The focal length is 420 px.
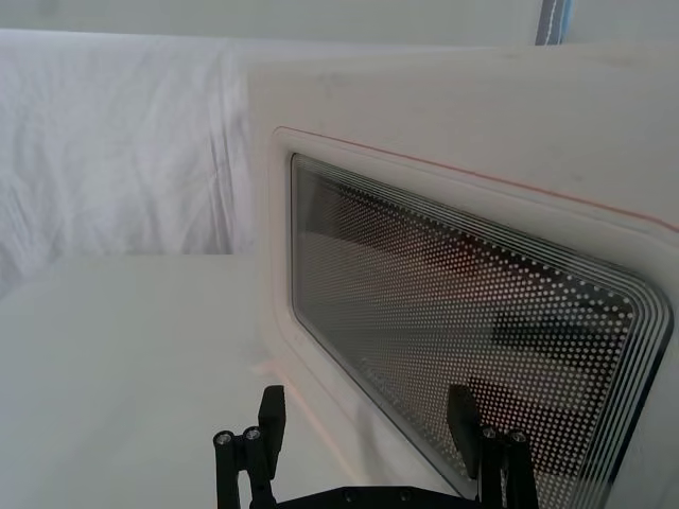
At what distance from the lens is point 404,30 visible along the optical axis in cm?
80.2

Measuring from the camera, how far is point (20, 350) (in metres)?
0.40

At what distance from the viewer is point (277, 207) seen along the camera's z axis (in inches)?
12.03

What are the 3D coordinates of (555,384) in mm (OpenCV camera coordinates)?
(81, 49, 159)

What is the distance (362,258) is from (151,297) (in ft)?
1.17

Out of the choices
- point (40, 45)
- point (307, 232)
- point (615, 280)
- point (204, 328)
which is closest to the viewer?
point (615, 280)

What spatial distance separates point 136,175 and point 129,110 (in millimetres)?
95

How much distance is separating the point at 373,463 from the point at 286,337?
0.12m

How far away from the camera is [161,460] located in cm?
29.0

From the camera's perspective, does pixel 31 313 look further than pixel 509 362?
Yes

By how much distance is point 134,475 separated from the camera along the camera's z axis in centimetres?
28.0

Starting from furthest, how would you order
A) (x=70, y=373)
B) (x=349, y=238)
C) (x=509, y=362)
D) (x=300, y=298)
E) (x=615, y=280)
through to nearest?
(x=70, y=373), (x=300, y=298), (x=349, y=238), (x=509, y=362), (x=615, y=280)

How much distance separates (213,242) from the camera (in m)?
0.70

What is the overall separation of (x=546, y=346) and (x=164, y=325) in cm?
39.3

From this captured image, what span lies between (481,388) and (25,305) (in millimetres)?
509

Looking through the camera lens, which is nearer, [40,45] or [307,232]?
[307,232]

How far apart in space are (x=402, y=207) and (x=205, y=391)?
253mm

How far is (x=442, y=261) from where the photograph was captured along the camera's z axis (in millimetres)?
185

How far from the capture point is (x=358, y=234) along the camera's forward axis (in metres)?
0.23

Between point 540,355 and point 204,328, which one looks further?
point 204,328

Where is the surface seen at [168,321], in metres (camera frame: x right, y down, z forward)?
(-0.188, 0.072, 0.452)

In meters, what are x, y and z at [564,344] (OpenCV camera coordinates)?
(0.082, 0.033, 0.154)

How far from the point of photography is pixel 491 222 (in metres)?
0.17
